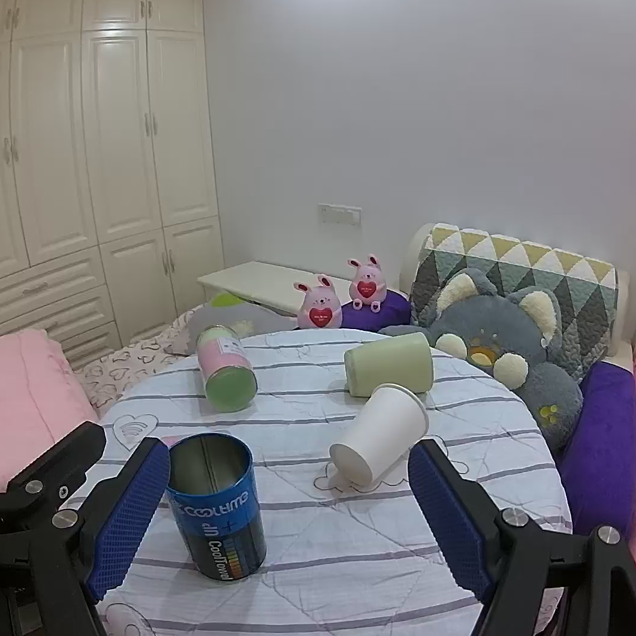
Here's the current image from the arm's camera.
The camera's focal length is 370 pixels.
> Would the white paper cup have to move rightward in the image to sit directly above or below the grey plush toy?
yes
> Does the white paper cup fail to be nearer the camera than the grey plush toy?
no
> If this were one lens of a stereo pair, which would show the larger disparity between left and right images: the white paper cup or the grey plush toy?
the white paper cup
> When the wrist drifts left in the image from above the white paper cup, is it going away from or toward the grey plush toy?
away from
